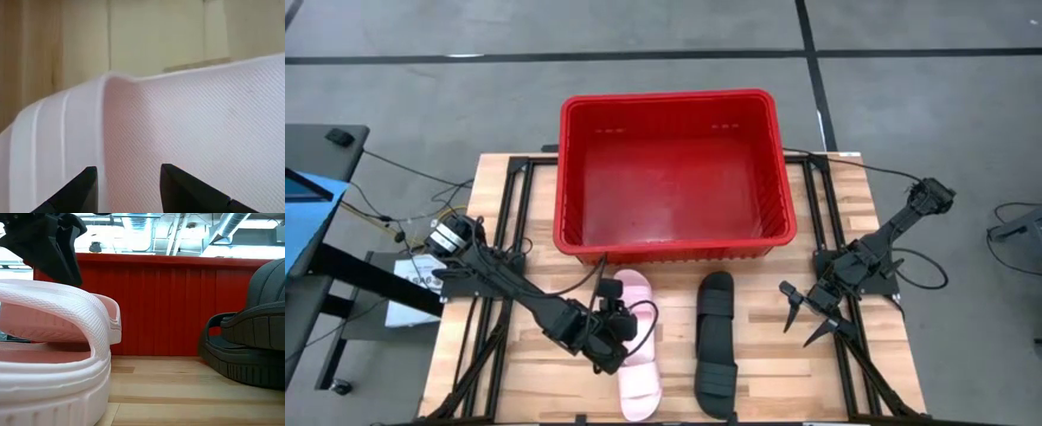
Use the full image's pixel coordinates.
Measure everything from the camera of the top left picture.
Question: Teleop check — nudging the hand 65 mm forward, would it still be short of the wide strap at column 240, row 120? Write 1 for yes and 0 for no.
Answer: 0

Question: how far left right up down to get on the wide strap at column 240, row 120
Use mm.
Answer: right: 60, then up: 11

